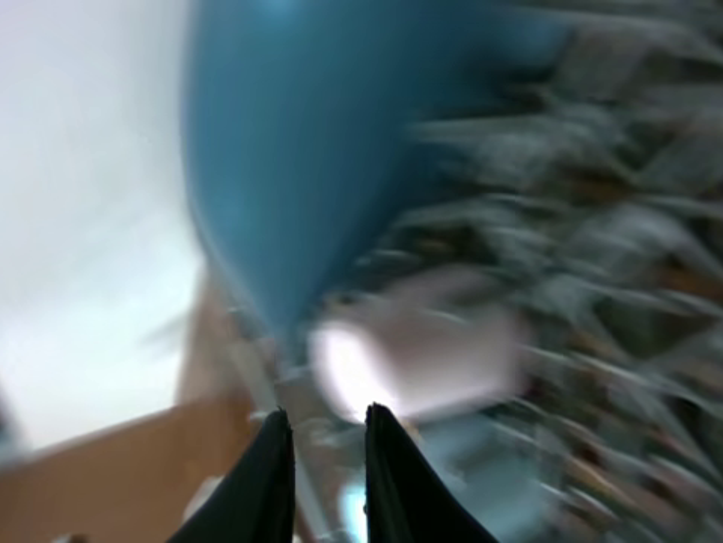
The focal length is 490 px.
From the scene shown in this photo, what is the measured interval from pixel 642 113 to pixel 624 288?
0.236ft

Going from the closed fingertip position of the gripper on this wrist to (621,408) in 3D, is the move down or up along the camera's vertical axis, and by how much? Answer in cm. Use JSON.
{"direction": "down", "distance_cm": 2.8}

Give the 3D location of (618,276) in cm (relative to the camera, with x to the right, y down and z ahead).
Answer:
(11.0, 0.2, 22.1)

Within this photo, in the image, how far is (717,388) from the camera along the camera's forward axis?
0.20 metres

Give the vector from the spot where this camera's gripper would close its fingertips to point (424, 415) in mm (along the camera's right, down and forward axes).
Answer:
(39, 37, 150)

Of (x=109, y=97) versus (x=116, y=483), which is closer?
(x=109, y=97)

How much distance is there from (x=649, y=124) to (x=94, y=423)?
4.127ft

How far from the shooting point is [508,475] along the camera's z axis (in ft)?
0.88

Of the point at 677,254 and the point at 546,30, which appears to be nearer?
the point at 677,254

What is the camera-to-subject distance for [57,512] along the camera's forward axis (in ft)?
3.46

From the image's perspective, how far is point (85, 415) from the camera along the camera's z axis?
3.481 feet

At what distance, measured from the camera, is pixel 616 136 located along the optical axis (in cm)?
20.9

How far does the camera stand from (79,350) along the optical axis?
823mm

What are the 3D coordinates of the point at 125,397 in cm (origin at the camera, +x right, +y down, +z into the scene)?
(-54.2, 28.9, 107.7)

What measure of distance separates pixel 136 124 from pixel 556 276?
18.09 inches

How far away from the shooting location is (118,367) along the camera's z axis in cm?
94.5

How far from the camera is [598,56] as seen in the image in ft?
0.68

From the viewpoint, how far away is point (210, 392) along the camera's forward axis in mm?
895

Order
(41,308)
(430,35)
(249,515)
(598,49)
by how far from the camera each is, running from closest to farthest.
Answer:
(249,515), (598,49), (430,35), (41,308)

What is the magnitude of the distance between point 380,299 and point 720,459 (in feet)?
0.49

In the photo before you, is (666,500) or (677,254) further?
(666,500)

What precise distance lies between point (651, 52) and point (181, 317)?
856mm

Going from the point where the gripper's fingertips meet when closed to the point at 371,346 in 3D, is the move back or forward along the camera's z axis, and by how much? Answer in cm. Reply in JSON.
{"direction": "forward", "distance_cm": 13.2}

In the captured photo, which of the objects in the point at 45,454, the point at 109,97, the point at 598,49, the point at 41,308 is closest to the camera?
the point at 598,49

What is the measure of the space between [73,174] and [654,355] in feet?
1.83

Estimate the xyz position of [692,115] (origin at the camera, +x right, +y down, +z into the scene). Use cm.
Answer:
(11.9, -5.7, 18.7)

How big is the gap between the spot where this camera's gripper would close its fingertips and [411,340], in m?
0.14
